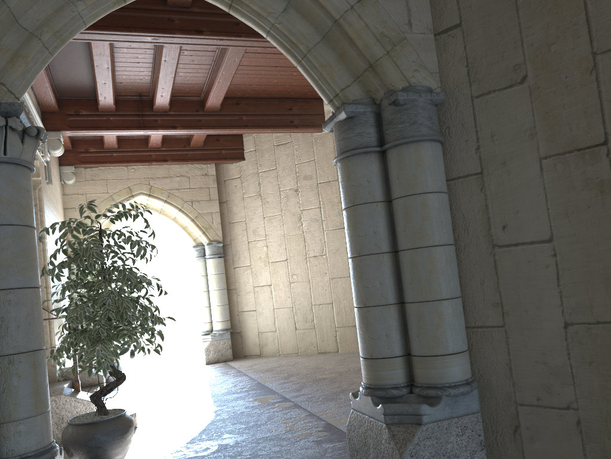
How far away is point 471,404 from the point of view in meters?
2.25

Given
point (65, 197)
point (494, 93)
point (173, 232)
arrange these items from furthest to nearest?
point (173, 232) > point (65, 197) > point (494, 93)

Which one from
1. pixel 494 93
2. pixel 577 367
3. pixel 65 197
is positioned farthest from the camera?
pixel 65 197

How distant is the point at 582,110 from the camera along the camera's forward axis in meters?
2.06

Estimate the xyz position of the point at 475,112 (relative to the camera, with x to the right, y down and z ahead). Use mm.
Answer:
(757, -630, 2356)

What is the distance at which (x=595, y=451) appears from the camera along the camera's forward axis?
2.07 m

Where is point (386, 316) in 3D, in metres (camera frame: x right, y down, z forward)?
(0.36, 0.28, 2.35)

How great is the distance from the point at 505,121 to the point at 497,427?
1.33m

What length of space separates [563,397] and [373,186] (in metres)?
1.18

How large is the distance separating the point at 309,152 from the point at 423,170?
5.33 meters

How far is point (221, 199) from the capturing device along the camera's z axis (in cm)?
814

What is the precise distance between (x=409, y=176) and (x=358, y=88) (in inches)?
19.3

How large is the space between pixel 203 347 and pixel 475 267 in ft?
19.4

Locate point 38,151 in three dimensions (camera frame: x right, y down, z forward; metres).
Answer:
(-2.60, -1.00, 5.15)

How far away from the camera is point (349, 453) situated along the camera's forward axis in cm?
266

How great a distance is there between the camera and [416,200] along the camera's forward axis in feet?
7.51

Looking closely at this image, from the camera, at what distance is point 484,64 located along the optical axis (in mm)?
2322

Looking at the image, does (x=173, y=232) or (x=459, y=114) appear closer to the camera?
(x=459, y=114)

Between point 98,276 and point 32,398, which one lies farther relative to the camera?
point 98,276

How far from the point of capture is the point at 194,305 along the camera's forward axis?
948 cm

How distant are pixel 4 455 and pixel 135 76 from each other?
179 inches

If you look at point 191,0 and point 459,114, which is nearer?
point 459,114

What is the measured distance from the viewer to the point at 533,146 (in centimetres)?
219
